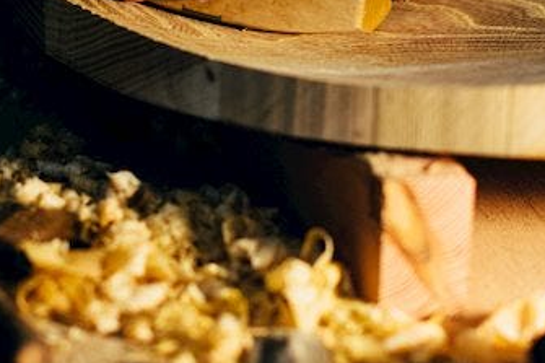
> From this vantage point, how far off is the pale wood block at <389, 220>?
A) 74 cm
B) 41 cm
A
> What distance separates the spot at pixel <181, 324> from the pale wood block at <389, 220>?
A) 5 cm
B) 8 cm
B
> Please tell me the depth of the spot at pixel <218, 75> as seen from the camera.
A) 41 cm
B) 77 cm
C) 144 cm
B
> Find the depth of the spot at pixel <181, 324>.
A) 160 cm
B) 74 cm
B
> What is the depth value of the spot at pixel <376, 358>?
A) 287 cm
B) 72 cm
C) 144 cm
B
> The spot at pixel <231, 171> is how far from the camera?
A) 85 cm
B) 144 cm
A
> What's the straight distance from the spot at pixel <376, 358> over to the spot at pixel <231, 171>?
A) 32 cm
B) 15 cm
B
